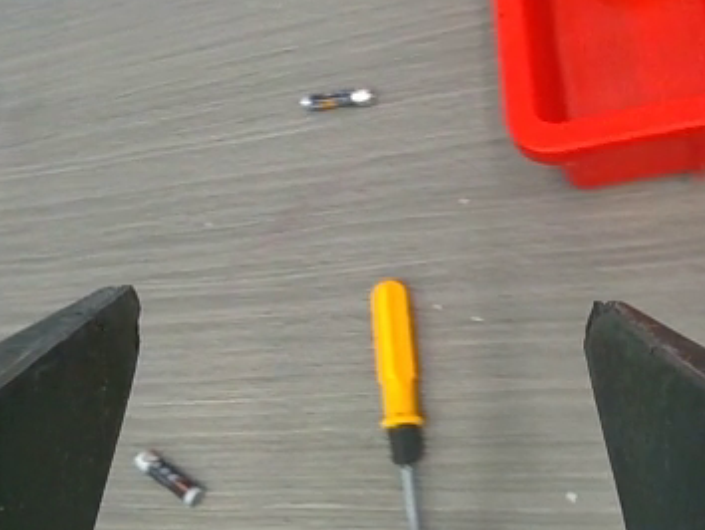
Is the point at (437,419) in excess of 20 inches from the lens? (Y/N) N
What's the camera's distance to the point at (194,429), in inches? Digits only. 16.5
Find the depth of the point at (544,48). I need it in inches. Digits only. 14.9
Next, the distance between the point at (544,48) and the point at (307,409). I need it in inches. Digits only. 8.5
Has the point at (307,409) got more than 9 inches of space between it and the camera? (Y/N) Y
